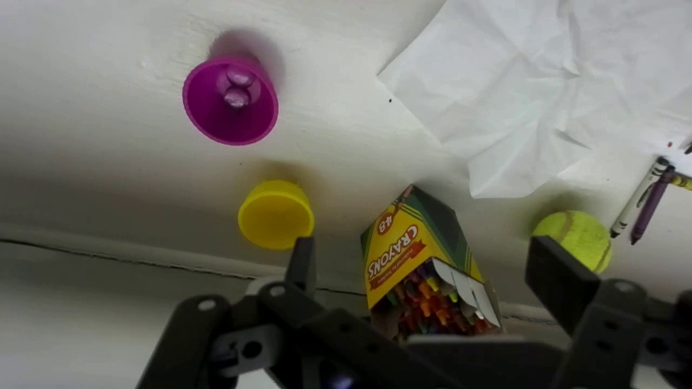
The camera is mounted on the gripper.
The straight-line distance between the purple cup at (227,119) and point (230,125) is 0.6 centimeters.
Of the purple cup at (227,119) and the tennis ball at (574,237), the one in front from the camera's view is the purple cup.
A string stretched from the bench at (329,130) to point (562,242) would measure 20.7 centimeters.
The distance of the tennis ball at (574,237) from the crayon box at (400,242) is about 14.2 centimeters.
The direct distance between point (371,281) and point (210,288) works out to 17.1 centimeters.
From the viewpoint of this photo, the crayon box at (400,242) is 30.4 centimeters away.
